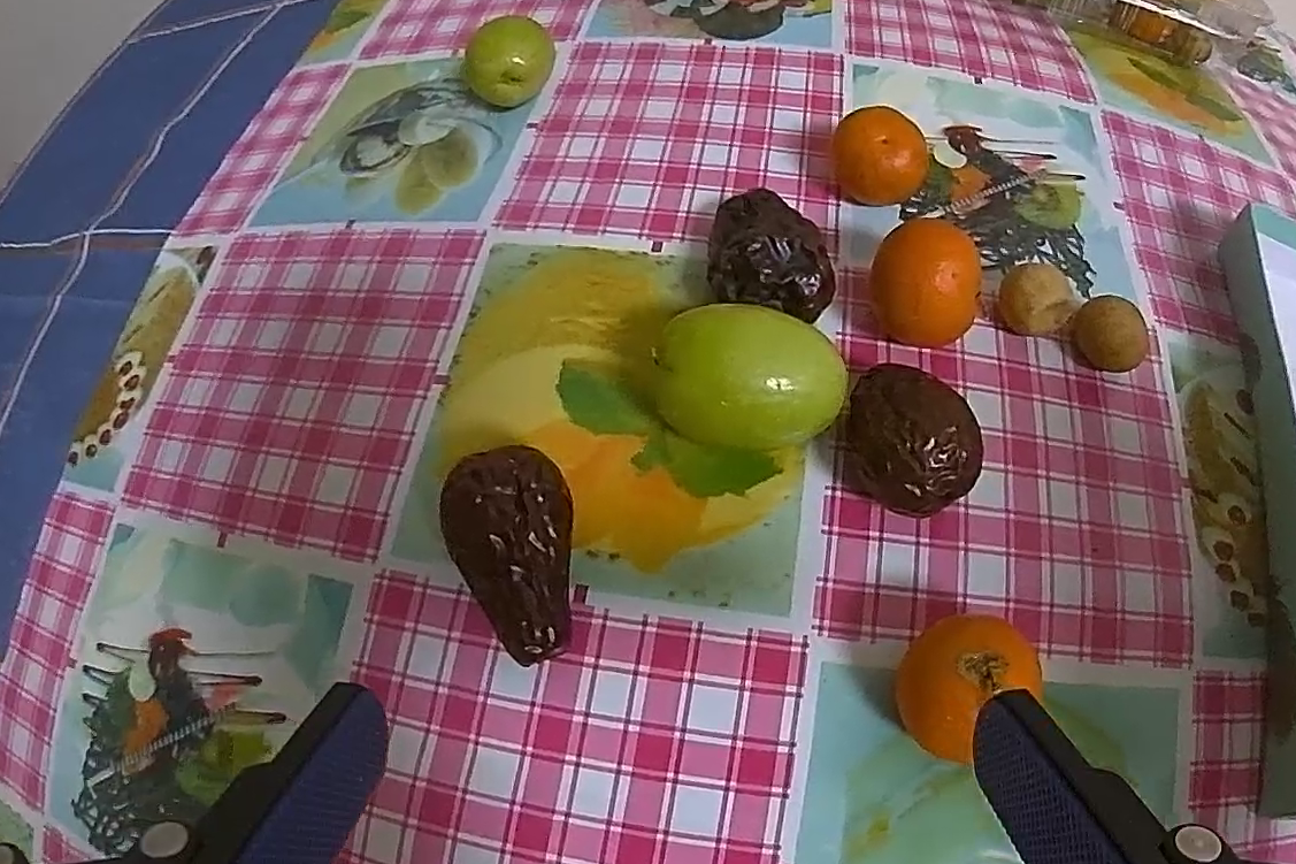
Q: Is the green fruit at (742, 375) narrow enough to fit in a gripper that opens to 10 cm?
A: Yes.
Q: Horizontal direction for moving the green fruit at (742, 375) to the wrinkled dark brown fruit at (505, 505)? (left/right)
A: Left.
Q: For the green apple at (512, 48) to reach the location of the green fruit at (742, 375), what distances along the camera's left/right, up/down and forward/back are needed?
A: Right by 8.3 cm, down by 14.9 cm, back by 6.7 cm.
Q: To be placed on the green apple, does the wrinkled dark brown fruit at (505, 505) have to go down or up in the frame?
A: Up.
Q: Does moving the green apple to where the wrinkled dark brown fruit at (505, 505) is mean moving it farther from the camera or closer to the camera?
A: Closer.
